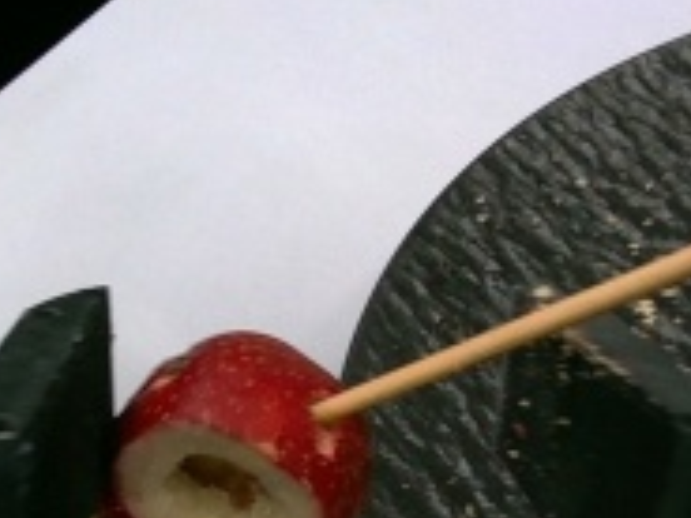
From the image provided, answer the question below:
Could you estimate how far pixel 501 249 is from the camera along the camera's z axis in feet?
0.649

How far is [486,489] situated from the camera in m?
0.162

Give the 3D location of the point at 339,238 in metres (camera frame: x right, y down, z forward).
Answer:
(-0.002, -0.006, 0.250)

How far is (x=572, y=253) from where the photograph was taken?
0.194 metres

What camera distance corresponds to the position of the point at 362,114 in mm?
290

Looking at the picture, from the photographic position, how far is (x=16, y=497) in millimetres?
66

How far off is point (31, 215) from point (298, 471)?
0.286m

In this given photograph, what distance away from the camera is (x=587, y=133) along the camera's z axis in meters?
0.209

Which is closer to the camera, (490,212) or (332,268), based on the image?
(490,212)

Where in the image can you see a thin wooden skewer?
(677,257)

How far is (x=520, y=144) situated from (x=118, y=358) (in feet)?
0.447

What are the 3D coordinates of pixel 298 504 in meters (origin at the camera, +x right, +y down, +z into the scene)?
(-0.005, 0.027, 0.087)

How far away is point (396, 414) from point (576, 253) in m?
0.057

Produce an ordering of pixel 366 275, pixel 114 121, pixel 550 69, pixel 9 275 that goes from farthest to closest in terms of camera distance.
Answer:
pixel 114 121, pixel 9 275, pixel 550 69, pixel 366 275

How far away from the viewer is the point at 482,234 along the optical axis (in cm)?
20.1

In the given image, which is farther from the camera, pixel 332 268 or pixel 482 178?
pixel 332 268

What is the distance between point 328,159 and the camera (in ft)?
0.915

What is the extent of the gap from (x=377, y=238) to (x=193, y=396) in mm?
158
